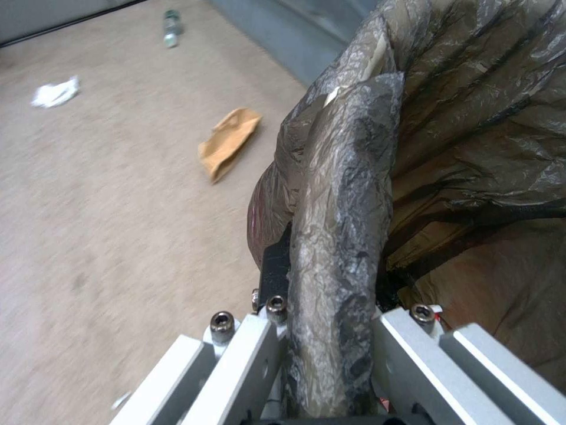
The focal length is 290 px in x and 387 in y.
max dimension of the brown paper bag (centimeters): 19.9
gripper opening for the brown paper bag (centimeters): 8.0
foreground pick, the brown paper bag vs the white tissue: brown paper bag
